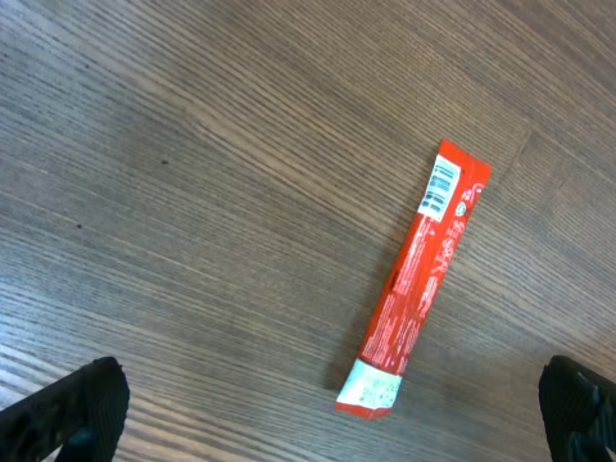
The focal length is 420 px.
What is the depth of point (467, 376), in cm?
25.4
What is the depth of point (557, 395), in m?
0.09
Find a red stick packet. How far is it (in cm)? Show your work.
Position in the image: (458, 179)
Opposite edges: (360, 415), (467, 154)
Span in the image = √((467 - 360)² + (415 - 154)²) = 282 px
Actual span ≈ 15.3 cm
Distance = focal length · actual span / span in the image = 420 · 15.3 / 282 = 22.8 cm
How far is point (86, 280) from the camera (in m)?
0.19
